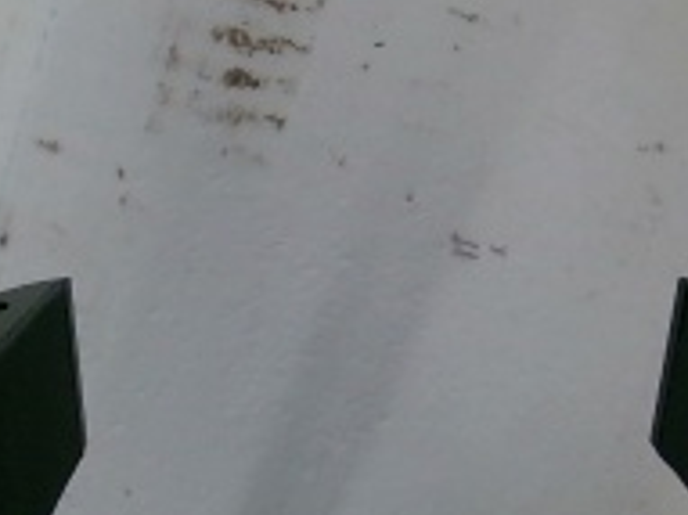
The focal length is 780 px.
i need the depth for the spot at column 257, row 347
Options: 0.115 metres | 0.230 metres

0.230 metres

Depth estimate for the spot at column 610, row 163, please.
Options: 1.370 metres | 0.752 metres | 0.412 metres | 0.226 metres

0.226 metres

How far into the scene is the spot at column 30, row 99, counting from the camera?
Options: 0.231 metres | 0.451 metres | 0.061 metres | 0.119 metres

0.231 metres

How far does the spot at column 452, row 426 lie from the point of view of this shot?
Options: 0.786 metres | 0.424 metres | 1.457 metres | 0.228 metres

0.228 metres

